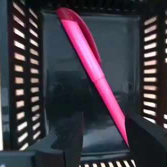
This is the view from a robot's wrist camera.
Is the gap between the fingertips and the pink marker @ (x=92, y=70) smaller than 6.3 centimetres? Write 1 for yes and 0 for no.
1
